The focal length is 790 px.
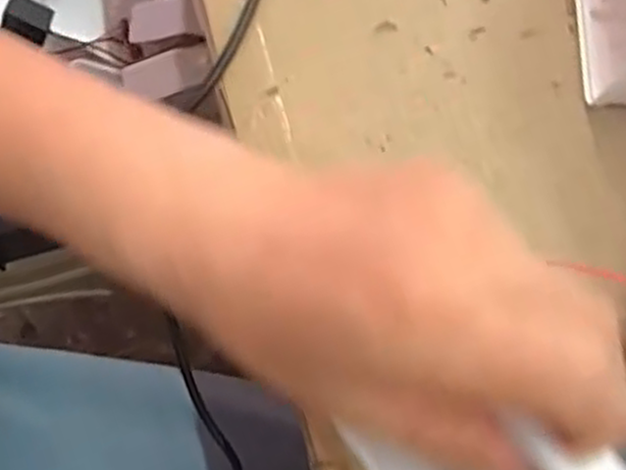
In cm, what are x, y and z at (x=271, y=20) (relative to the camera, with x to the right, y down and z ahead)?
(-1.8, -8.9, 32.7)

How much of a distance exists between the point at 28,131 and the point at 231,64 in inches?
4.37

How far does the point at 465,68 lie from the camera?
0.332 m

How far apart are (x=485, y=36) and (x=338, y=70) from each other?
0.066 metres

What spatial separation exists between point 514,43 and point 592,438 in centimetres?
19.8

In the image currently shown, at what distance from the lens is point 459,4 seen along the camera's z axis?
341 millimetres

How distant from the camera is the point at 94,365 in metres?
0.457

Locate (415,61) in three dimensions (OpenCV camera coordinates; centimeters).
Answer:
(4.2, -7.2, 33.1)

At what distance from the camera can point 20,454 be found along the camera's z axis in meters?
0.431

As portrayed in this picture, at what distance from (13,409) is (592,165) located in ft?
1.073

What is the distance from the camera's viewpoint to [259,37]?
32.4 cm

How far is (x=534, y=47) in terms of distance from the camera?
0.339 meters

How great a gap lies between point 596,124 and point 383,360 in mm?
192

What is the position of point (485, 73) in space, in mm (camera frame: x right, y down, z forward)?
(71, -67, 333)

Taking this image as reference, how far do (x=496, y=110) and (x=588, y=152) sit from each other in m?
0.041

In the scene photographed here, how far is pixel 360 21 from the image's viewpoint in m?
0.332

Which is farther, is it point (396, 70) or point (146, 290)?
point (396, 70)

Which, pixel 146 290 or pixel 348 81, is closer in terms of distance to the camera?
pixel 146 290

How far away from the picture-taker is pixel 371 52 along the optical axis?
1.078ft

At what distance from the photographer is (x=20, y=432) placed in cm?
43.3
